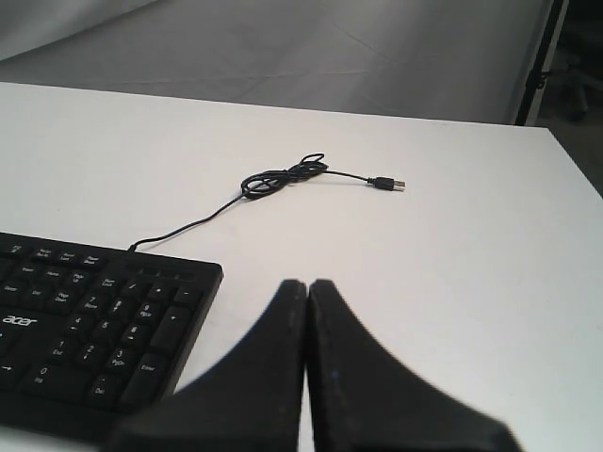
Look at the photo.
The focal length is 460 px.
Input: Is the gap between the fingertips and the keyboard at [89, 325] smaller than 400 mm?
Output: yep
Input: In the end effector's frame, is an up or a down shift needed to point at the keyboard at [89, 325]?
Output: down
